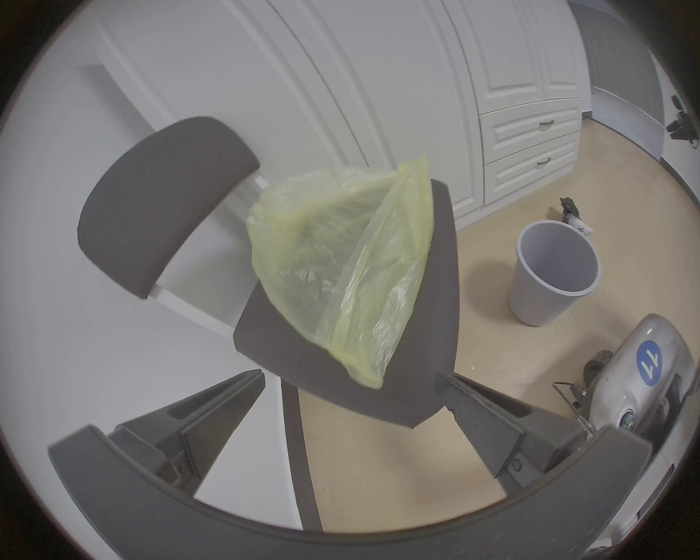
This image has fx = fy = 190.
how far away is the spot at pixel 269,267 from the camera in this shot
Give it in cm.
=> Approximately 23.6 centimetres
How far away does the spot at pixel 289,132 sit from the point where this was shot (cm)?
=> Approximately 37.3 centimetres
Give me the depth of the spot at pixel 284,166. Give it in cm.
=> Approximately 43.3 centimetres
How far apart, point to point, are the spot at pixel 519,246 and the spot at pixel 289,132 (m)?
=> Approximately 0.623 metres
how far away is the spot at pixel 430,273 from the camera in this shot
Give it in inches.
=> Approximately 8.1 inches
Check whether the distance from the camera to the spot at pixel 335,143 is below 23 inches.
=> Yes
